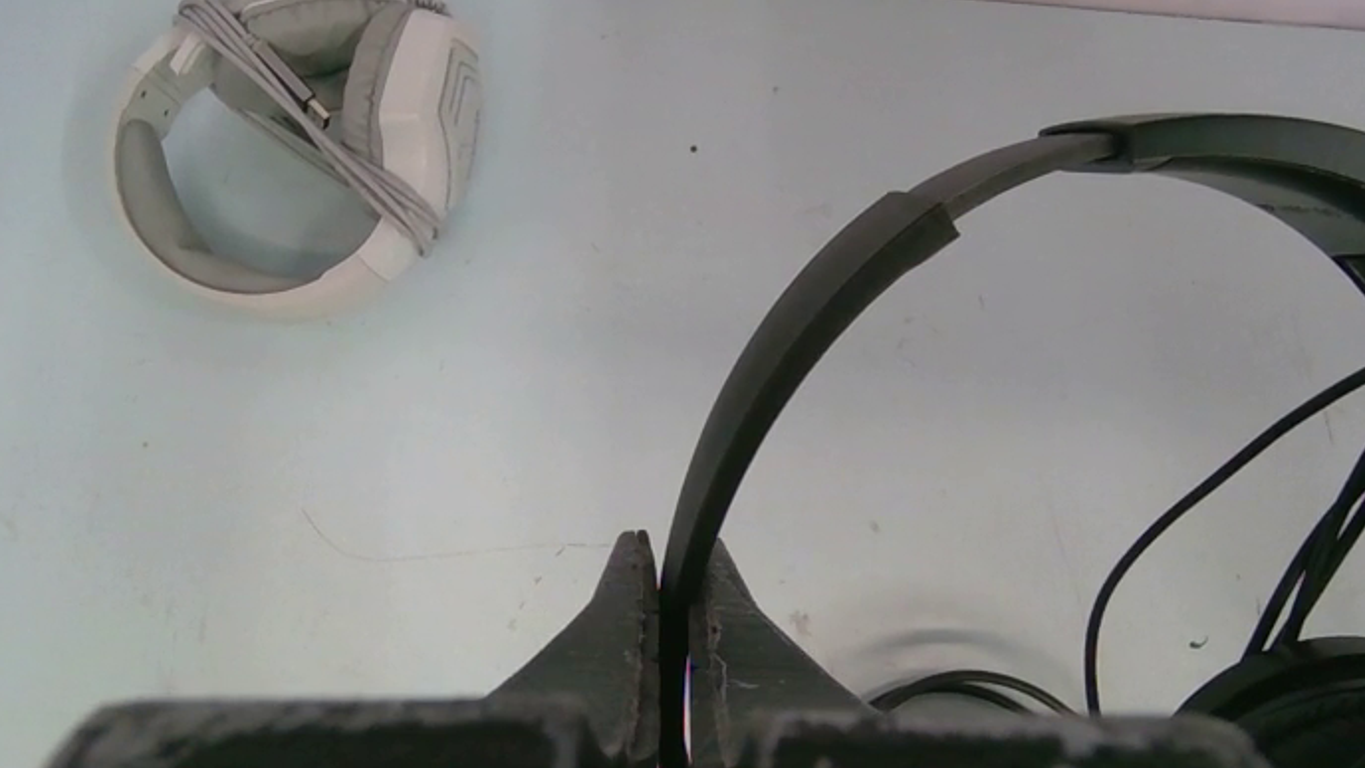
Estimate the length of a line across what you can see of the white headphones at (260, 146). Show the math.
True span ≈ 18.9 cm
Opposite edges: (112, 146), (473, 146)
Span in the image = 473 - 112 = 361 px
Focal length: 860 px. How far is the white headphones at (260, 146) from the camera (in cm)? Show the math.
Depth = focal length × true span / span in the image = 860 × 18.9 / 361 = 45.0 cm
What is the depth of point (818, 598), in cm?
47.7
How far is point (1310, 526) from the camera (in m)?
0.526
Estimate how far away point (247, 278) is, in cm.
44.6
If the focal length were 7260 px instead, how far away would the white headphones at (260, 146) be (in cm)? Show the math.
Depth = focal length × true span / span in the image = 7260 × 18.9 / 361 = 380.1 cm
